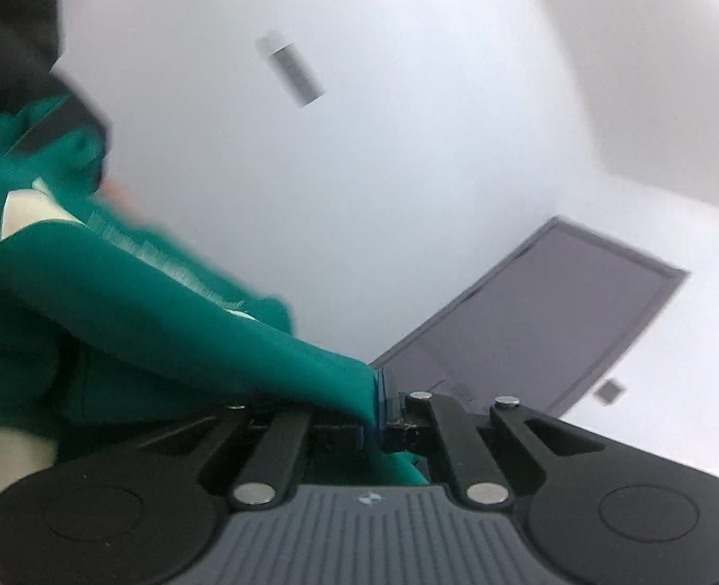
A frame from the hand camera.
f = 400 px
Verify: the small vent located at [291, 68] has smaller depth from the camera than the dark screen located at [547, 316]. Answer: yep
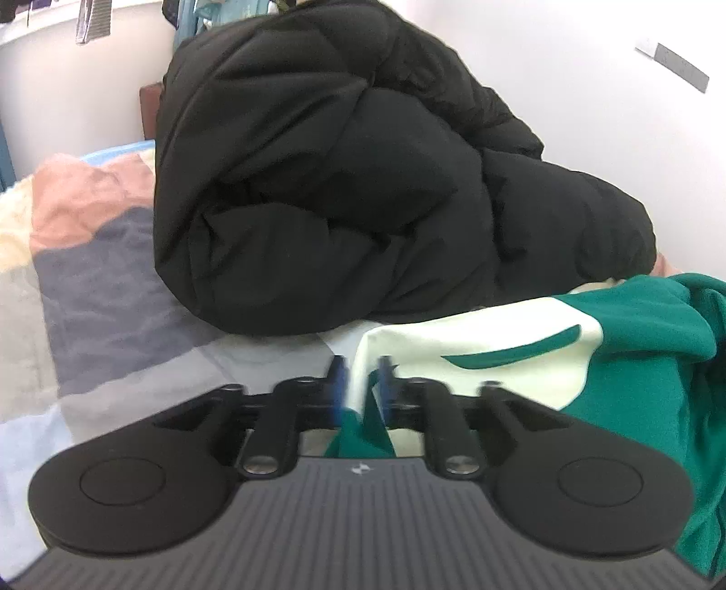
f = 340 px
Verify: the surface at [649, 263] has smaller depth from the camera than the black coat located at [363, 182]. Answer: nope
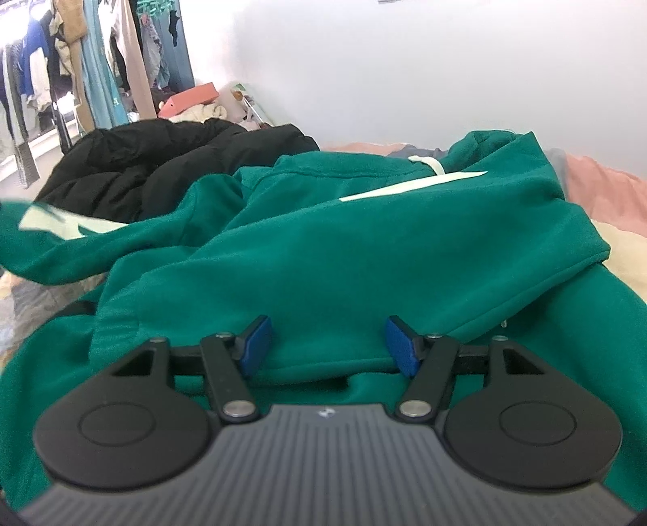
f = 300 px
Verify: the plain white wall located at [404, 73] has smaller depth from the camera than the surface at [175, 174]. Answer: nope
